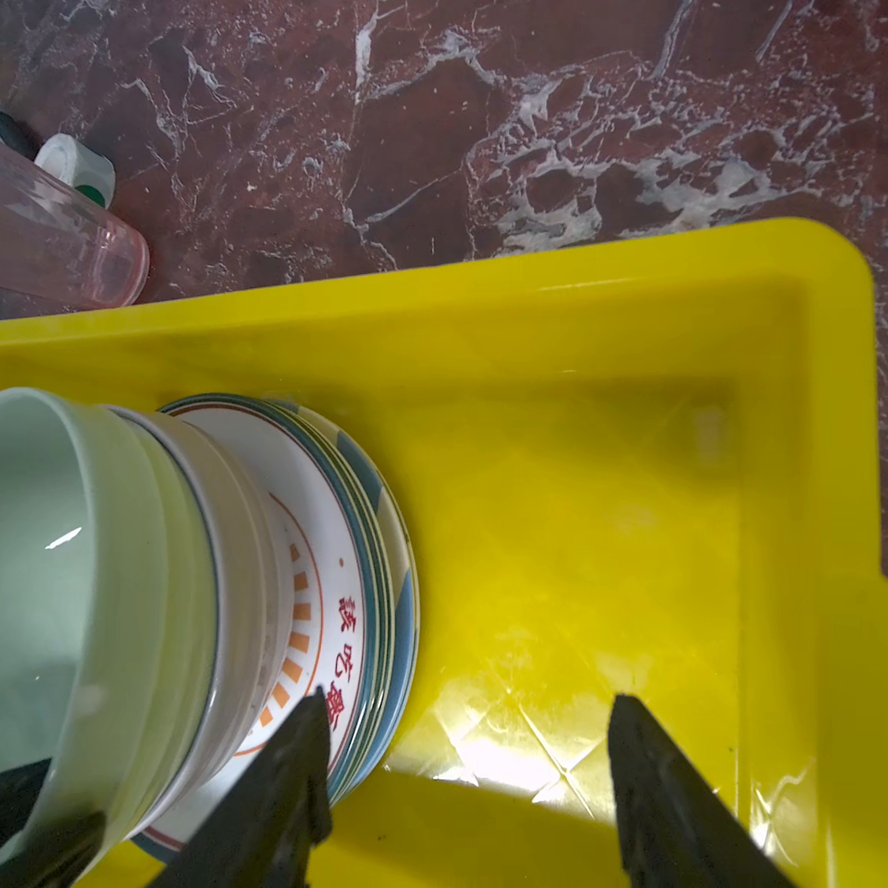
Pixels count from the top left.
Query: If someone wants the gripper to back off from the tape roll at 71,165, which way, right or left, should they move it in the camera's view?
A) left B) right
Result: B
Query: Hand placement for shoving the tape roll at 71,165 away from the gripper: right or left side of it, from the camera's view?
A) left B) right
Result: B
